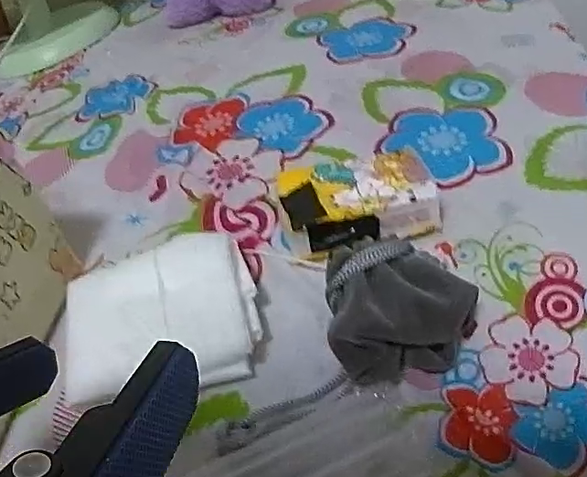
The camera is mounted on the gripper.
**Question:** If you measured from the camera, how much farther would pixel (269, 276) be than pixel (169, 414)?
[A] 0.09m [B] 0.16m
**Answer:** [B] 0.16m

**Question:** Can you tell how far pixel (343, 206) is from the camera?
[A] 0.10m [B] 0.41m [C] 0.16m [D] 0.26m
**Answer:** [D] 0.26m

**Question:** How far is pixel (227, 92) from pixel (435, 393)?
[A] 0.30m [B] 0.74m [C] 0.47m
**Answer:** [A] 0.30m

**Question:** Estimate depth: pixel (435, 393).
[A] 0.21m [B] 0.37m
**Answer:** [A] 0.21m

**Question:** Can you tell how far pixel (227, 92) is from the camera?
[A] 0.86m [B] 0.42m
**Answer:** [B] 0.42m

